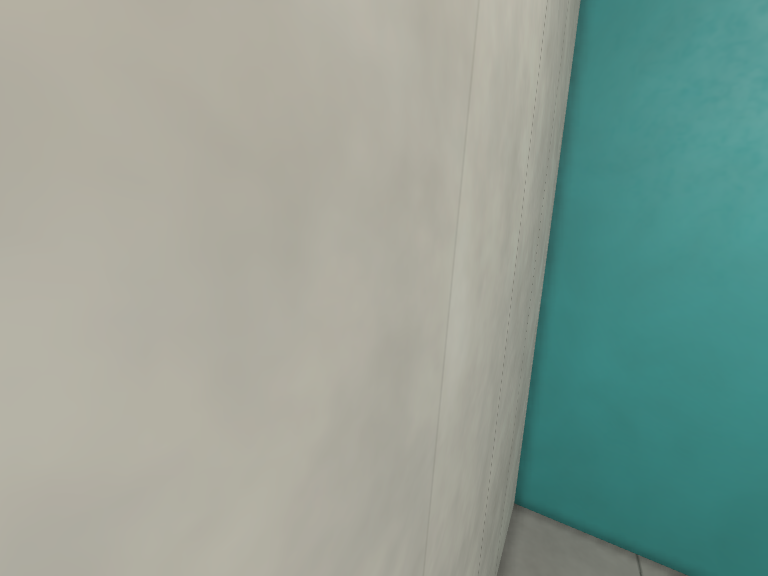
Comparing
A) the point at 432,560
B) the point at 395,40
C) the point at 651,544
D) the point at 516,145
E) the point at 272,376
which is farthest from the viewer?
the point at 651,544

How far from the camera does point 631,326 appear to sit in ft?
3.159

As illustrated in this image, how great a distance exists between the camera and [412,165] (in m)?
0.162

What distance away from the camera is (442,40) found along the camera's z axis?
0.174 metres

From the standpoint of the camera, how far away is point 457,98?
8.01 inches

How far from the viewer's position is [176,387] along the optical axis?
74 millimetres

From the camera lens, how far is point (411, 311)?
18.3 centimetres

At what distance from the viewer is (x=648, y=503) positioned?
97.5 centimetres

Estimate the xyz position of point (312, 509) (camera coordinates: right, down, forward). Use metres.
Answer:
(-0.027, 0.084, 0.125)

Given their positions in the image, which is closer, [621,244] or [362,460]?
[362,460]

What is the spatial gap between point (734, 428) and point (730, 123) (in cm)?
78.7

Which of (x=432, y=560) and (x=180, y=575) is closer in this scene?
(x=180, y=575)

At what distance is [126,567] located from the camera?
0.229ft

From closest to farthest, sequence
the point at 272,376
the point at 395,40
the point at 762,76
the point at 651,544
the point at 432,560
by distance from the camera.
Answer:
the point at 272,376 < the point at 395,40 < the point at 432,560 < the point at 762,76 < the point at 651,544

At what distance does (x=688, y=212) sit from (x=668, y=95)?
0.319 meters

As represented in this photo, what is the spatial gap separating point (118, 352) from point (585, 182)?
1184 mm

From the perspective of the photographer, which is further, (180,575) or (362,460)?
(362,460)

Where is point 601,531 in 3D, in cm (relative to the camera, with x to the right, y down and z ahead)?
(68.6, 76.8, 104.1)

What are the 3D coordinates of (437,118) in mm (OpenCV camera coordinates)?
(29, -93, 181)

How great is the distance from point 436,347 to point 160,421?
177 millimetres

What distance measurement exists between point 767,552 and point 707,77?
4.060 feet

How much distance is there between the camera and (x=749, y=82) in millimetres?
810

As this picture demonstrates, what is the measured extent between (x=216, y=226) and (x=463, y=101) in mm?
195
